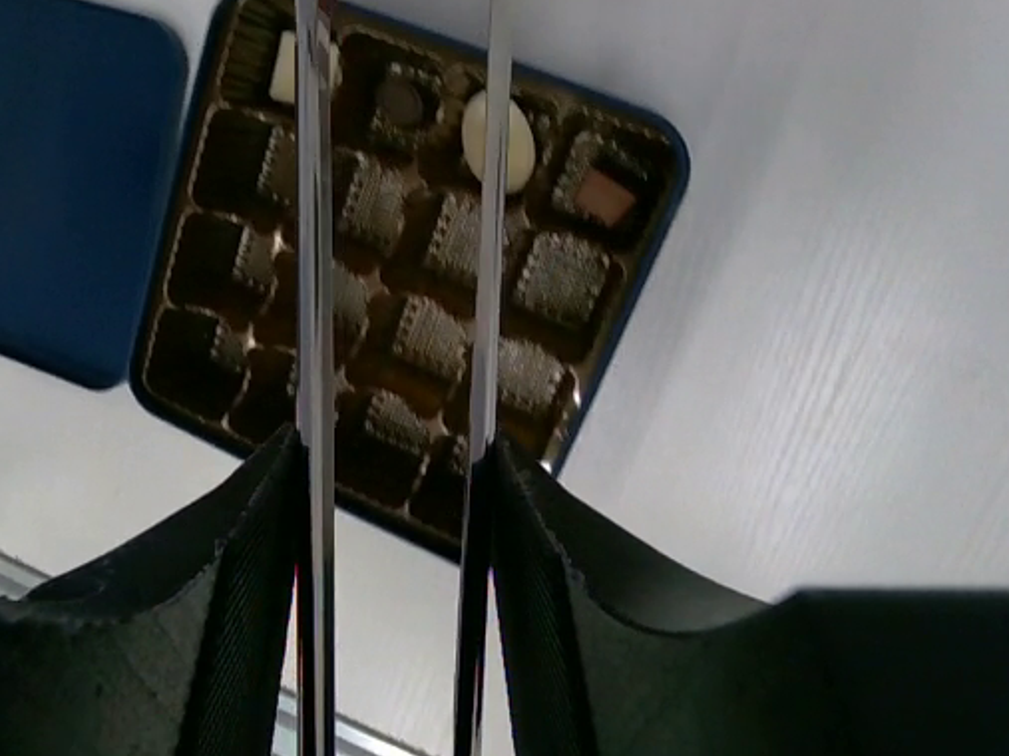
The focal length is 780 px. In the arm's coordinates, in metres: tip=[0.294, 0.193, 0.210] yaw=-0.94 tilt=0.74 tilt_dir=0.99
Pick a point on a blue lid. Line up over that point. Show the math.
Blue lid: at (18, 108)
Going straight down, the gripper lands at: (541, 310)
Offset right in the image: about -0.264 m
Offset up in the image: about 0.089 m
Image right, in the arm's axes = (cos(yaw), sin(yaw)) = (cos(-0.94), sin(-0.94)) = (0.590, -0.808)
Image up, in the arm's axes = (-sin(yaw), cos(yaw)) = (0.808, 0.590)
Move = offset right * image right + offset up * image up = -0.264 * (0.590, -0.808) + 0.089 * (0.808, 0.590) = (-0.084, 0.266) m
New position = tip + move = (0.294, 0.193) + (-0.084, 0.266) = (0.210, 0.459) m
Distance to move = sqrt((-0.084)^2 + 0.266^2) = 0.279 m
Already lined up (within 0.02 m)? 0.279 >= 0.02, so no
